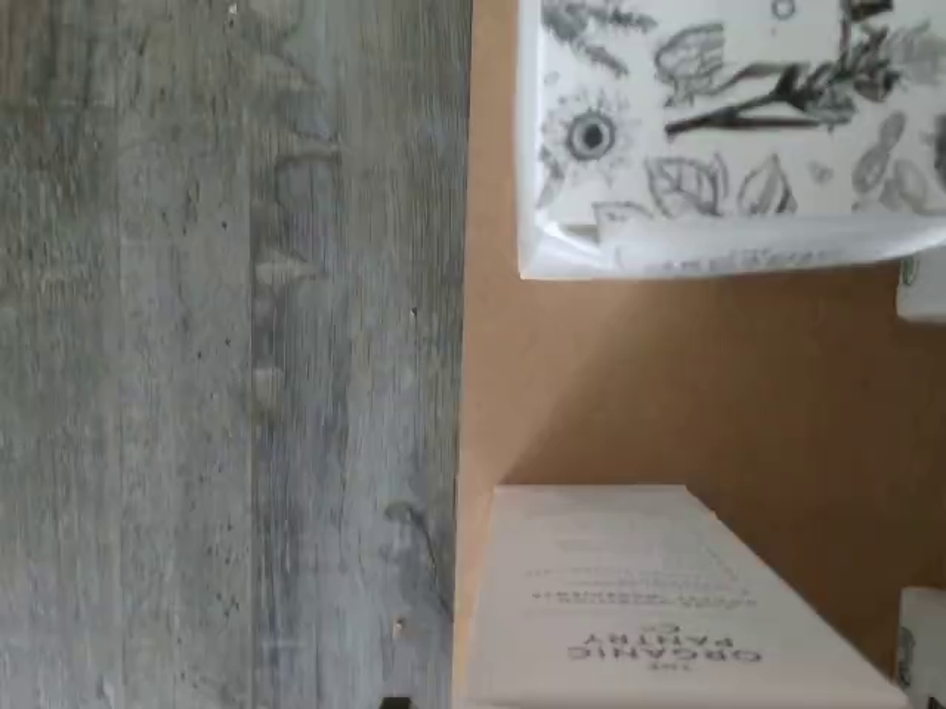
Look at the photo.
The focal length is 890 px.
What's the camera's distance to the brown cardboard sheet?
Estimated at 301 millimetres.
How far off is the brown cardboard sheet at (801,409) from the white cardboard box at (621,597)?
My estimate is 154 millimetres.
